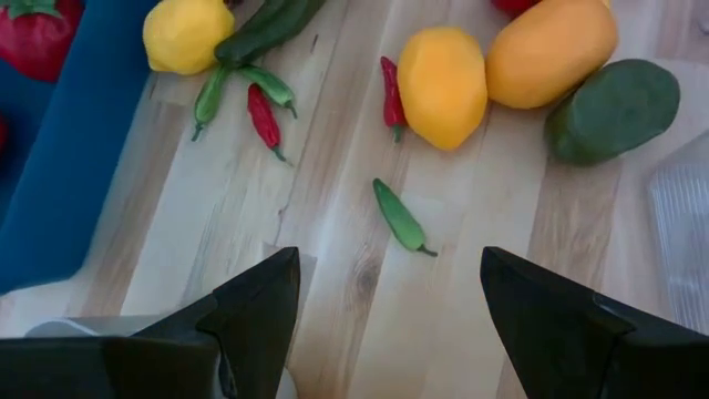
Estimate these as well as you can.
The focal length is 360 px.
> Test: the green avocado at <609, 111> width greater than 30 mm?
yes
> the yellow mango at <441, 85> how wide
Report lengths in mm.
50 mm wide.
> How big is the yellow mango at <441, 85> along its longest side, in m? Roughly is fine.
I'd say 0.08 m.
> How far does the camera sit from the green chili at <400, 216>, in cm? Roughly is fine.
23 cm or so.
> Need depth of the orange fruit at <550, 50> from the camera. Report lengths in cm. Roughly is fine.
Roughly 20 cm.
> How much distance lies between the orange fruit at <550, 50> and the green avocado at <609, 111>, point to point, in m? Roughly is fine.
They're about 0.05 m apart.
